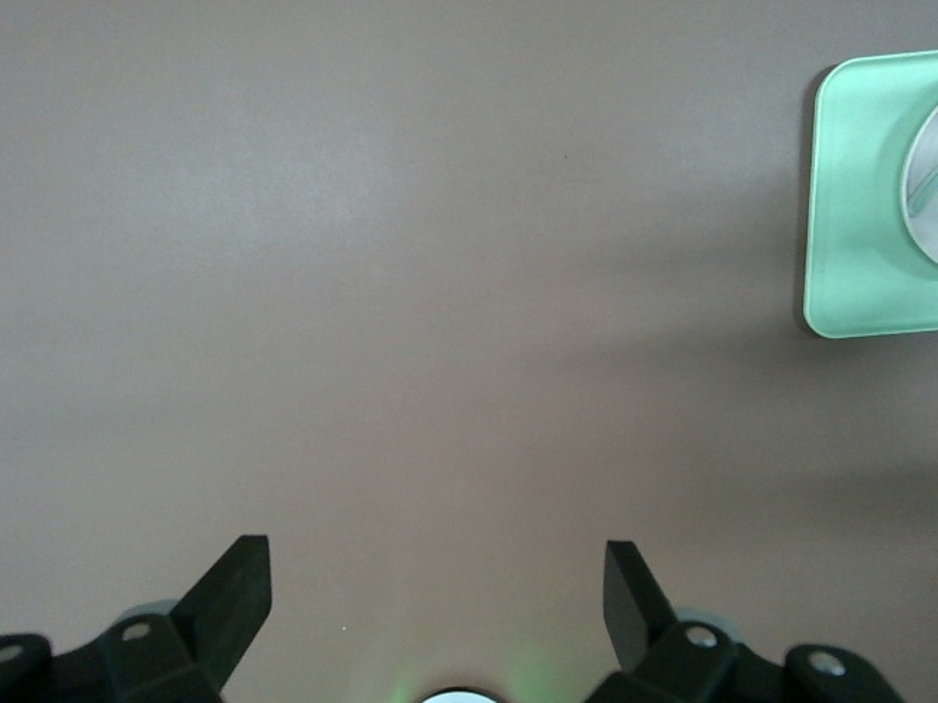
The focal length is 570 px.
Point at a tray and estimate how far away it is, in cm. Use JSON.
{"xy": [865, 220], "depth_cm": 56.0}
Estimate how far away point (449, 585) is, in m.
0.665
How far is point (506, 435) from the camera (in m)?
0.621
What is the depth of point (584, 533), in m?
0.648
